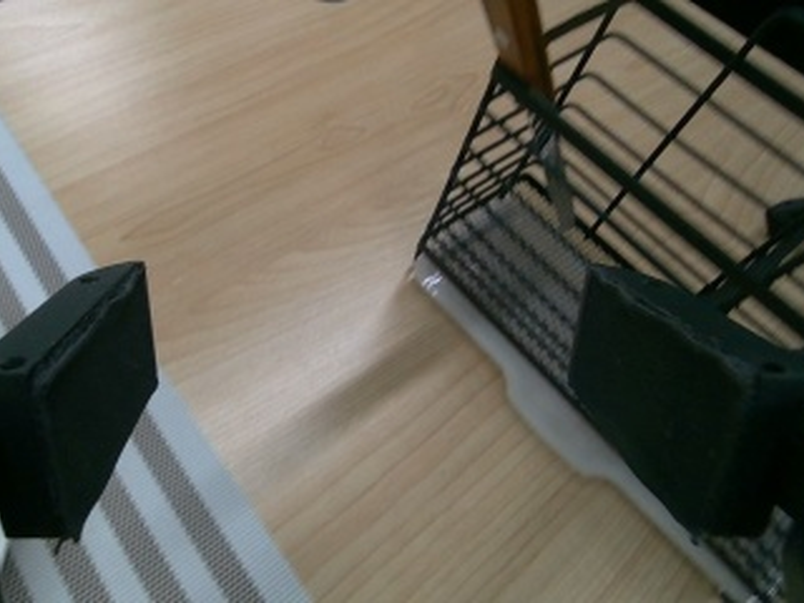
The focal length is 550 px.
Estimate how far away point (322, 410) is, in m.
0.246
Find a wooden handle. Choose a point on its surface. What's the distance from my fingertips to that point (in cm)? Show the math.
Where the fingertips would meet: at (353, 278), depth: about 10.8 cm
Wooden handle: at (526, 56), depth: about 16.2 cm
Forward = object depth - fingertip depth = 16.2 - 10.8 = 5.4 cm
Right of the fingertips: about 5.4 cm
Down from the fingertips: about -6.9 cm
Total distance = sqrt(forward^2 + right^2 + down^2) = sqrt(5.4^2 + 5.4^2 + (-6.9)^2) = 10.3 cm
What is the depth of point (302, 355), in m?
0.258
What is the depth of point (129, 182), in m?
0.297
